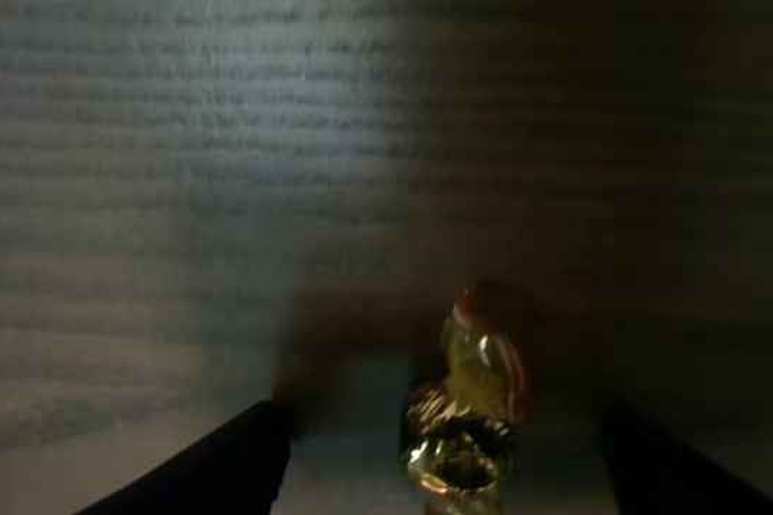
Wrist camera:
the gold-wrapped candy at (471, 401) up/down from approach axis (gripper frame) = up by 1.4 centimetres
the gold-wrapped candy at (471, 401) offset from gripper (L/R) = right by 0.3 centimetres
depth reading for the gold-wrapped candy at (471, 401) = 8.2 centimetres
